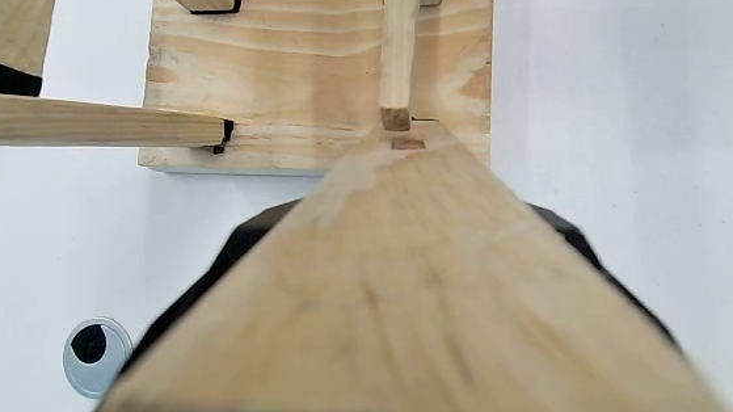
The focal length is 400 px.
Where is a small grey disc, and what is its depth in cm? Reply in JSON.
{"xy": [96, 357], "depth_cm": 25.6}
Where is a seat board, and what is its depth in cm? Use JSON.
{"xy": [295, 67], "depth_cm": 21.2}
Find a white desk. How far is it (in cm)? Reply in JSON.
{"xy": [648, 21], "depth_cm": 23.2}
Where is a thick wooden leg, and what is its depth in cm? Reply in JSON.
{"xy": [415, 348], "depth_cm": 4.3}
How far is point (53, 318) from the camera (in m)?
0.262
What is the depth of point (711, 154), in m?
0.224
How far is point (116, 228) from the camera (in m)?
0.263
